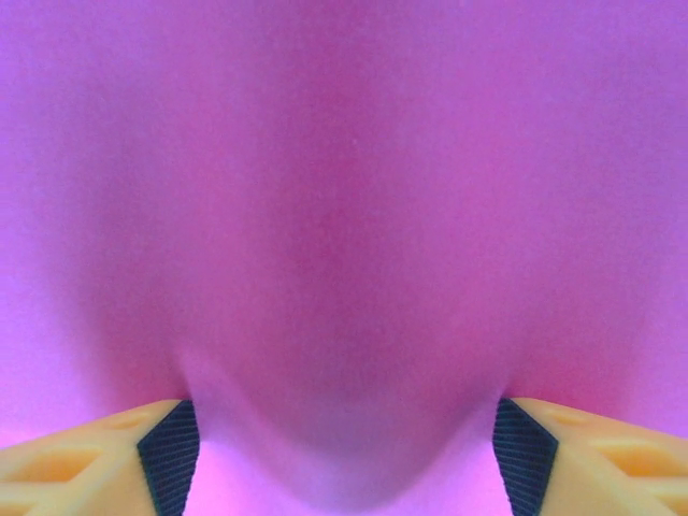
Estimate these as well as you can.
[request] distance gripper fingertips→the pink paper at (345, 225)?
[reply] I'd put it at 1.8 in.
